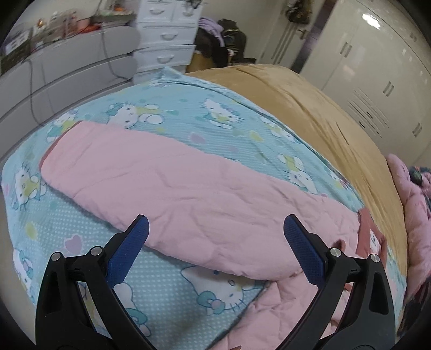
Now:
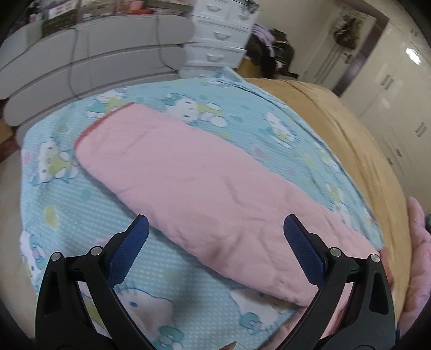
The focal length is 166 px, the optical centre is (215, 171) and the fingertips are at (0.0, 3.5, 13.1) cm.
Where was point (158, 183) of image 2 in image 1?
[100, 182]
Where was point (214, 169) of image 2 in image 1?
[145, 161]
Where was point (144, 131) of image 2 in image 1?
[89, 143]
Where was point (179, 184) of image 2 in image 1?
[116, 180]
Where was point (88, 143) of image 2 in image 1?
[48, 164]
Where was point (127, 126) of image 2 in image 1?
[75, 142]
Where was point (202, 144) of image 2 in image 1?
[134, 143]
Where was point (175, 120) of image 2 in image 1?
[115, 128]
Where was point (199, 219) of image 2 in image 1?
[132, 205]
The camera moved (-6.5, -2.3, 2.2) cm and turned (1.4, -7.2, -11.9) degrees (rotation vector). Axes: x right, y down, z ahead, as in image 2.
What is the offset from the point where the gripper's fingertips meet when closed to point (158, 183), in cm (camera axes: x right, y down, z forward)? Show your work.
Match in image 1: (100, 182)
Lens distortion: too large to triangulate
Depth ≈ 17.2 cm
Right of the camera ≈ -6.1 cm
Down from the camera ≈ 1.3 cm
Offset = (right, down, depth) - fingertips = (-6.1, 1.3, 17.2) - (0.0, 3.5, 13.1) = (-6.1, -2.2, 4.1) cm
Between the fingers? no
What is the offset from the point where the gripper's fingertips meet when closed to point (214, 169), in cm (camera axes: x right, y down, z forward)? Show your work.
Match in image 1: (145, 161)
Lens distortion: too large to triangulate
Depth ≈ 20.8 cm
Right of the camera = (x - centre x) * depth / focal length = (214 - 215) * 20.8 / 166 = -0.1 cm
Down from the camera = (y - centre y) * depth / focal length = (169 - 171) * 20.8 / 166 = -0.3 cm
Offset = (right, down, depth) - fingertips = (-0.1, -0.3, 20.8) - (0.0, 3.5, 13.1) = (-0.1, -3.8, 7.7) cm
Between the fingers? no
